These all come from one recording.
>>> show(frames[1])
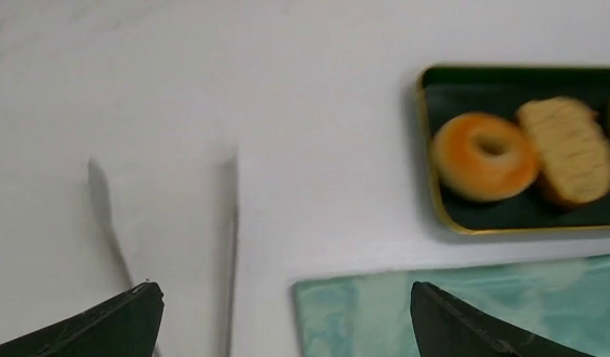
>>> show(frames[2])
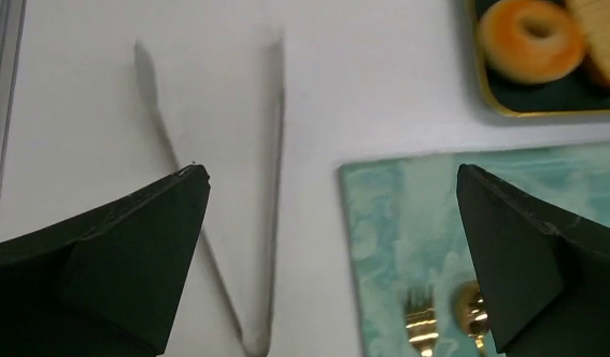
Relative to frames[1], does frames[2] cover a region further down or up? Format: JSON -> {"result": "down"}
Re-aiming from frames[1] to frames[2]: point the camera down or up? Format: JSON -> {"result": "down"}
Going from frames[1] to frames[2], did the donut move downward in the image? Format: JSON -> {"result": "no"}
